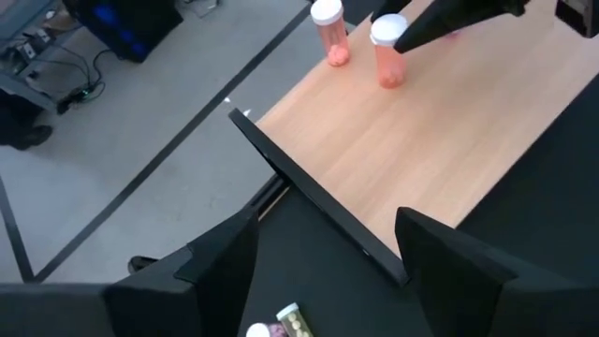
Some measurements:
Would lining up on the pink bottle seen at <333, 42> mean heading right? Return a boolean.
true
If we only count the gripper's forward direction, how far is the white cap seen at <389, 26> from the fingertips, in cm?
about 14.8 cm
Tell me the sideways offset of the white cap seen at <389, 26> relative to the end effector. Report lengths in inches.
right 2.1 in
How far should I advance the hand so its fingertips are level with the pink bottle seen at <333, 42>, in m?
about 0.204 m
